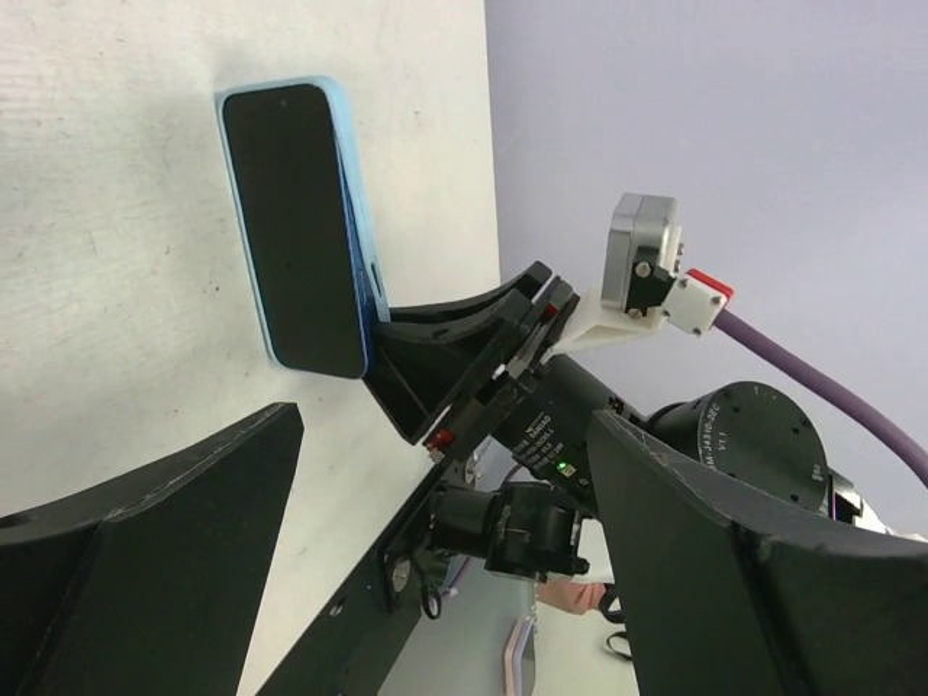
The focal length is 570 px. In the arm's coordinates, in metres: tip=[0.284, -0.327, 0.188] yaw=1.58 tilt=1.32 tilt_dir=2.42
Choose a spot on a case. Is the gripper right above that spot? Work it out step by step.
Case: pixel (353, 174)
Spot straight below the gripper: (28, 383)
Error right in the picture ~ 0.100 m
Error up in the picture ~ 0.092 m
Picture right, in the arm's axes = (cos(yaw), sin(yaw)) = (cos(1.58), sin(1.58)) = (-0.009, 1.000)
Picture up, in the arm's axes = (-sin(yaw), cos(yaw)) = (-1.000, -0.009)
Move = error right * picture right + error up * picture up = 0.100 * (-0.009, 1.000) + 0.092 * (-1.000, -0.009) = (-0.093, 0.099) m
New position = tip + move = (0.284, -0.327) + (-0.093, 0.099) = (0.191, -0.228) m
Length of the move = sqrt((-0.093)**2 + 0.099**2) = 0.136 m
Lined up (within 0.02 m)? 0.136 >= 0.02, so no
